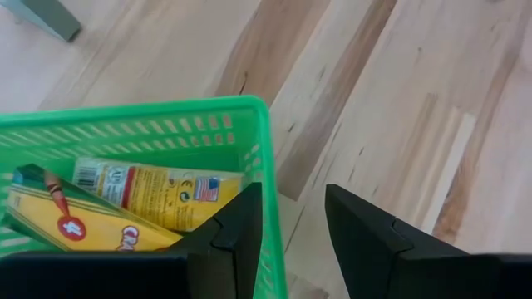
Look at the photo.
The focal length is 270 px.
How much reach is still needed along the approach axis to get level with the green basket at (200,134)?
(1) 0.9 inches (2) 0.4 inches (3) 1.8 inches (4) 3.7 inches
3
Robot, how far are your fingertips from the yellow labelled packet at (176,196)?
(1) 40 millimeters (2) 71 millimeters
2
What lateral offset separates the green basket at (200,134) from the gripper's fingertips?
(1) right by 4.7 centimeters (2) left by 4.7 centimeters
2
